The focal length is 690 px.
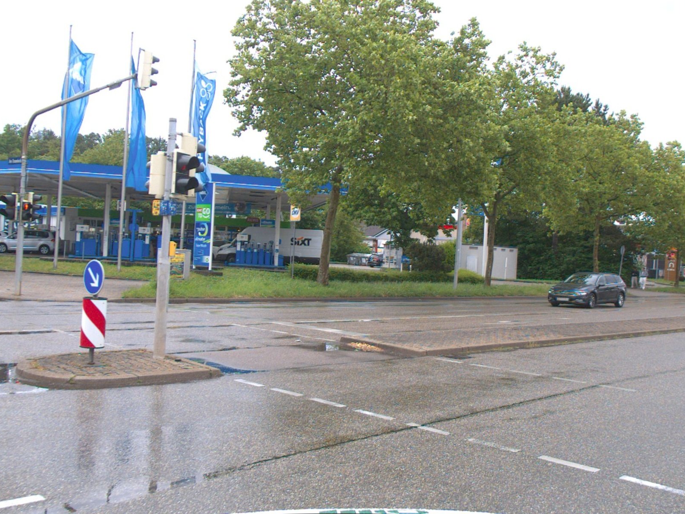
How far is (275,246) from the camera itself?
4579 centimetres

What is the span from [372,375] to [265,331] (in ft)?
16.7

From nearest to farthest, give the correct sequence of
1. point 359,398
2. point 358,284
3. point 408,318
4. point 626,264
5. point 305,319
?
point 359,398, point 305,319, point 408,318, point 358,284, point 626,264

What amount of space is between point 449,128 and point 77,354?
55.4 ft

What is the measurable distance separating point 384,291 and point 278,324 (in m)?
13.9

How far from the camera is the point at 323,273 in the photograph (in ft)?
93.9

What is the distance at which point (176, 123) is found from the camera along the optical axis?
946cm

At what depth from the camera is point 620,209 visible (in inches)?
1862

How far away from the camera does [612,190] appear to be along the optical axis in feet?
142

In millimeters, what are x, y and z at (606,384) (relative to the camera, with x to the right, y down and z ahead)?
(3534, 1624, 9283)

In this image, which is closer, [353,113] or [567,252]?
[353,113]

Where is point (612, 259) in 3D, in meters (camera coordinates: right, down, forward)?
(23.34, 0.21, 60.08)

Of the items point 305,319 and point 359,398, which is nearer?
point 359,398

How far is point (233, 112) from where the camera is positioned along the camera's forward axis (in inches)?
1012

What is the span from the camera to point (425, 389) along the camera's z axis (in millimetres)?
8431

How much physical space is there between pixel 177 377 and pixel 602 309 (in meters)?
21.9

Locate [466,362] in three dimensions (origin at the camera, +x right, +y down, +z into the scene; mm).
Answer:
(1942, 1572, 10859)

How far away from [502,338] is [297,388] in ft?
22.7

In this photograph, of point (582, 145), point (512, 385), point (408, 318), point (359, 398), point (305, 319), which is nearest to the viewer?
point (359, 398)

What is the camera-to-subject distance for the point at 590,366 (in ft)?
35.8

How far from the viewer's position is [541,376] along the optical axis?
32.0ft

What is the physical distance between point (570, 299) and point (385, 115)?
1198 cm

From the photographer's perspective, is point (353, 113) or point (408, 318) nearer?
point (408, 318)
